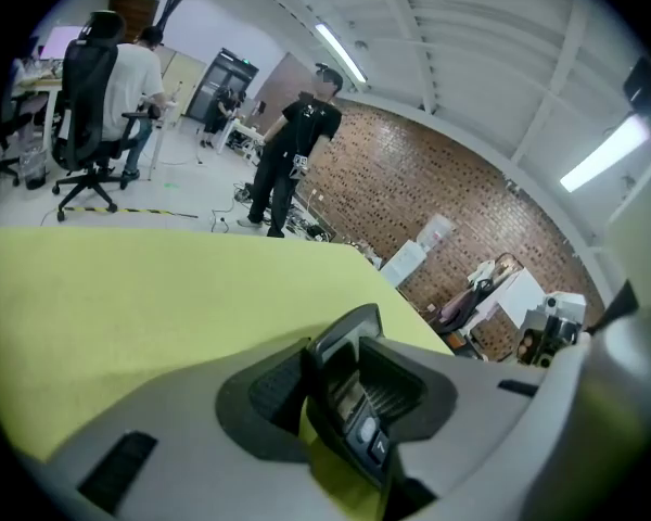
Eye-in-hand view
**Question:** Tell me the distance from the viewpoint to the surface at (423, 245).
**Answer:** 1886 millimeters

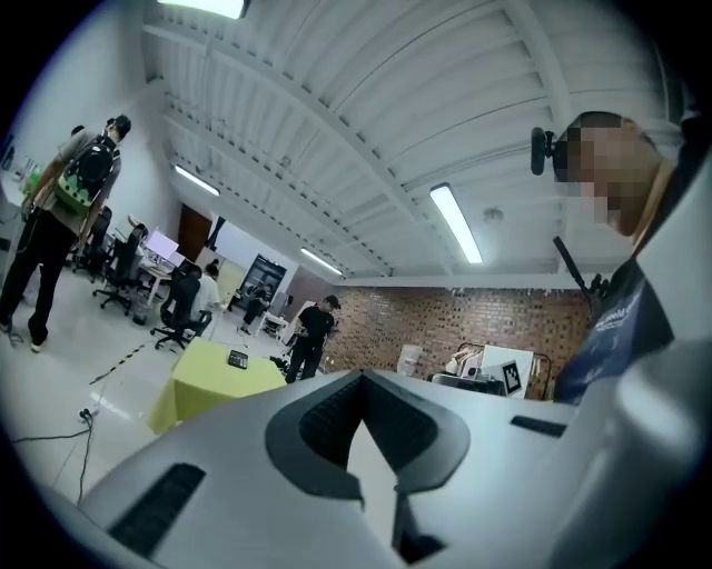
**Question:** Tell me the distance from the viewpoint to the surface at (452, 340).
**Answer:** 2250 millimeters

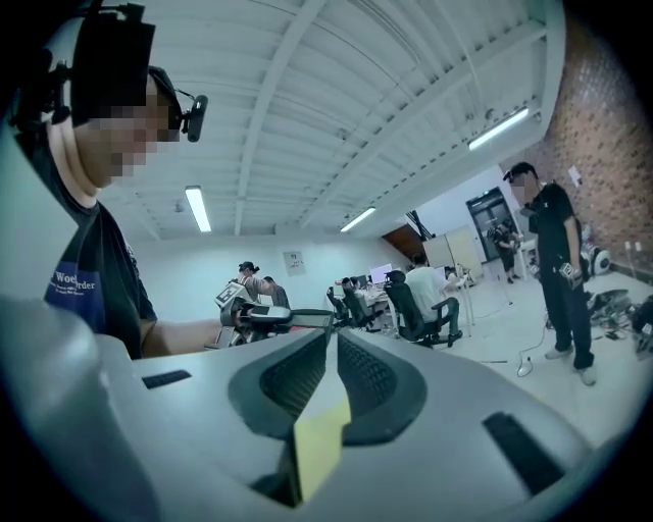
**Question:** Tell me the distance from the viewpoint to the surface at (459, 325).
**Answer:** 1859 millimeters

